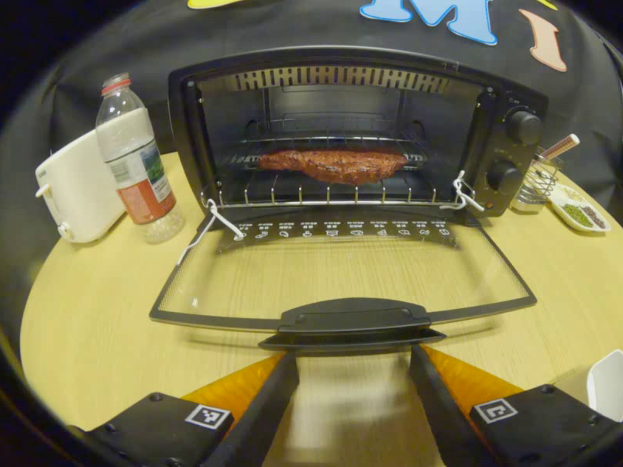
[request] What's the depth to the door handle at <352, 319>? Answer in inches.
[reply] around 5.4in
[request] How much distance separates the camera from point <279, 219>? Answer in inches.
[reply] around 10.5in
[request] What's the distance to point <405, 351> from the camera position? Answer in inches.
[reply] around 6.0in
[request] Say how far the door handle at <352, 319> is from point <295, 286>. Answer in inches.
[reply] around 3.1in
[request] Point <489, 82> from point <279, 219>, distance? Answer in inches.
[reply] around 10.2in
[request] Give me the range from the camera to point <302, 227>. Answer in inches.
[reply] around 10.3in
